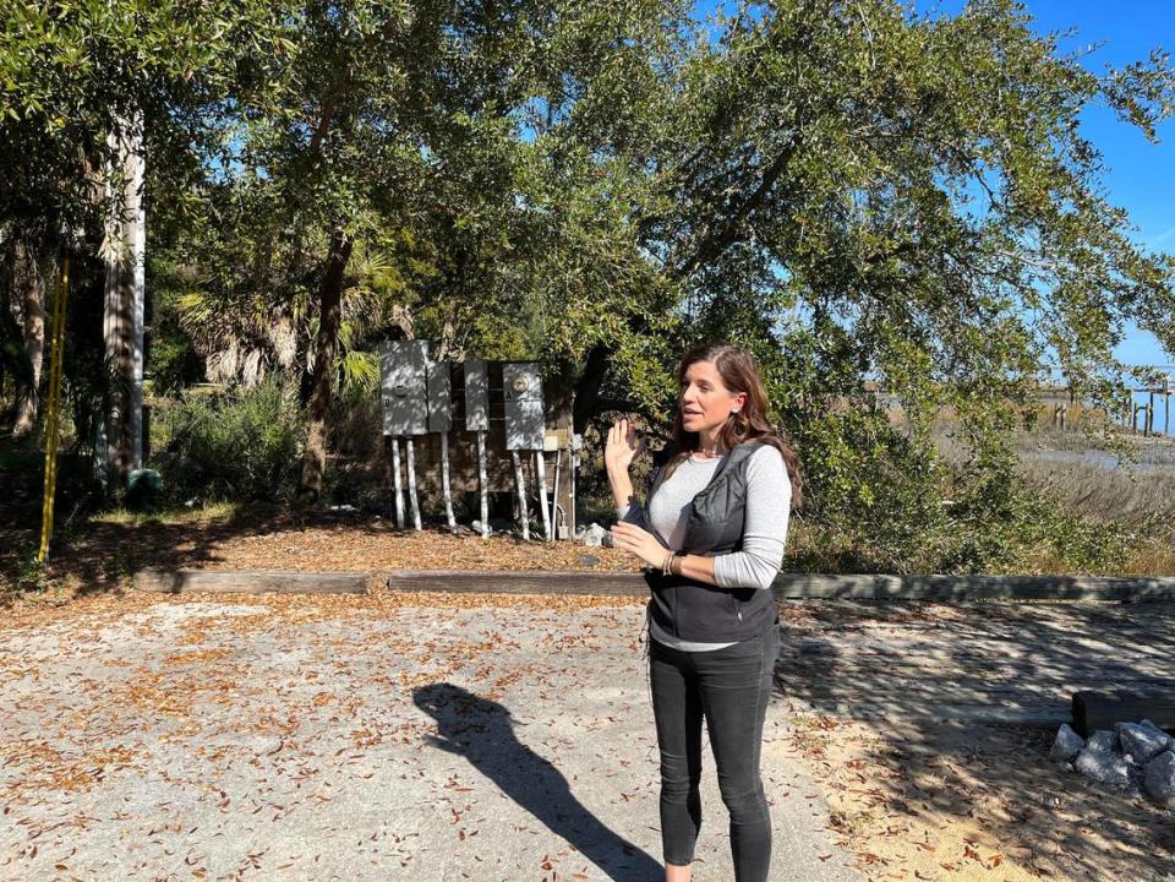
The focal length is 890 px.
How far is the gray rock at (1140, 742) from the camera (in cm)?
386.3
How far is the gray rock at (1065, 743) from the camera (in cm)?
403.1
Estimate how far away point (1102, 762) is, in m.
3.850
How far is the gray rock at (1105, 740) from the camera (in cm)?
398.2
